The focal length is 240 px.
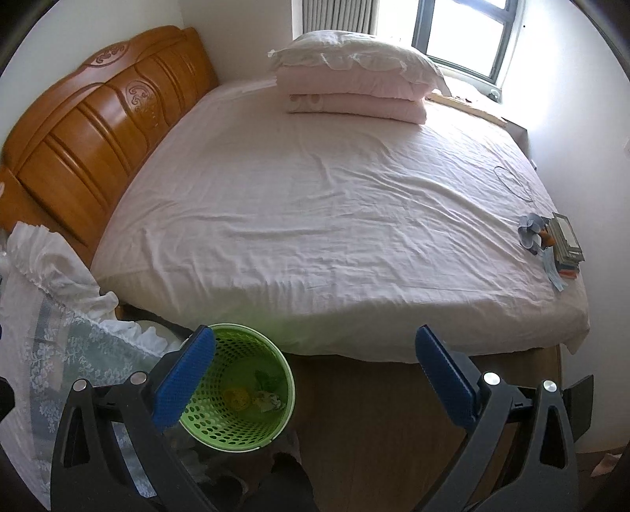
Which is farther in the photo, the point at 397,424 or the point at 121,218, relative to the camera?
the point at 397,424

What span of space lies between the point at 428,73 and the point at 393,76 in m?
0.16

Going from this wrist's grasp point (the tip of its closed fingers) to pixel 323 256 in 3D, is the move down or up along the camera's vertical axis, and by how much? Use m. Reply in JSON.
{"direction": "up", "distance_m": 0.043}

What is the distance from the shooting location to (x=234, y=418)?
1.756 ft

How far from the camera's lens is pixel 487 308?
1.628ft

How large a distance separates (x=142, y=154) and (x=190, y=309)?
0.77m

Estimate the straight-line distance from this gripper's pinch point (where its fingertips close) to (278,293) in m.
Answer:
0.40

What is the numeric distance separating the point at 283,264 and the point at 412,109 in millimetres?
900

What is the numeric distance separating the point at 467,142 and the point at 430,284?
0.85 meters

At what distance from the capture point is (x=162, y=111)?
0.83m

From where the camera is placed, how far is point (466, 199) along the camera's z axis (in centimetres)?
68.4

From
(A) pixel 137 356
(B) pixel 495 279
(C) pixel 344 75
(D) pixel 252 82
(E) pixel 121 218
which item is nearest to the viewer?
(A) pixel 137 356

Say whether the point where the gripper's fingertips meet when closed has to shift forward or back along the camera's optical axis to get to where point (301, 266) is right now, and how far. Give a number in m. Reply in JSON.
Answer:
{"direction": "forward", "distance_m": 0.430}

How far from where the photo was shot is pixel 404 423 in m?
0.76

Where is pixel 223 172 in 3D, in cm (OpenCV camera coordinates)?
(-30.5, -29.3, 74.2)

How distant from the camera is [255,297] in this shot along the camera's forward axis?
52.2cm

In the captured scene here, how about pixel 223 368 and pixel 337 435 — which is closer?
pixel 223 368

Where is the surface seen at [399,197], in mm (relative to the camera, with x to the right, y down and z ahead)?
(256, -185, 681)

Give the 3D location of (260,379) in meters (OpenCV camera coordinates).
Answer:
(-0.148, 0.335, 0.610)

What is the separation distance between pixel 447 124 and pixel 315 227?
0.97 meters

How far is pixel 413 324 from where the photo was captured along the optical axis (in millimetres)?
513

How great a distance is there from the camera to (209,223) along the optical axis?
0.63m

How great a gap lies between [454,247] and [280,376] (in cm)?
59.6

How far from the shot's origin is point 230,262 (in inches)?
22.25

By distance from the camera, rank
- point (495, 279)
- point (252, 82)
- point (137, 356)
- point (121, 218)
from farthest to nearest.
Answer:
point (252, 82)
point (121, 218)
point (495, 279)
point (137, 356)

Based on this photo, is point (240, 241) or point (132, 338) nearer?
point (132, 338)

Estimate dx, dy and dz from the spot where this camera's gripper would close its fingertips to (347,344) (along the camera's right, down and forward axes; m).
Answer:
(0.080, 0.165, 0.424)
